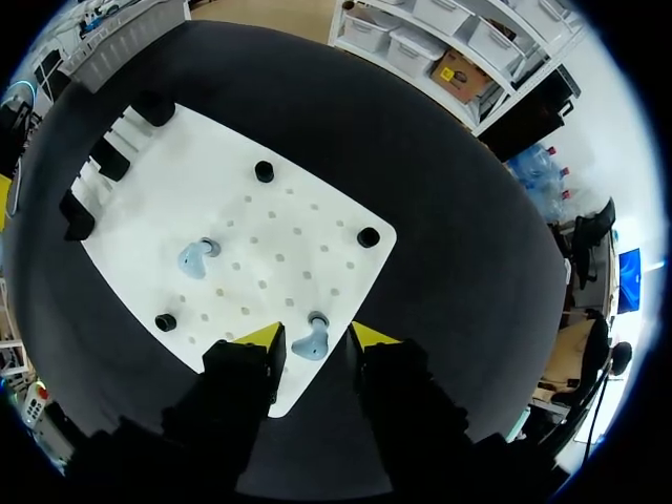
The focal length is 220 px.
Prompt: Check if point [313, 323] is closer to camera than the small blue earbud at [307, 342].
Response: no

Prompt: More than 90 mm between the camera and the black pegs at [264, 171]?
Response: yes

Prompt: If I'm looking through this camera, how far away is point [175, 250]? Answer in a sentence.
Response: Point [175, 250] appears at a camera distance of 125 mm.

Prompt: camera distance: point [368, 432] less than point [396, 89]?
Response: yes

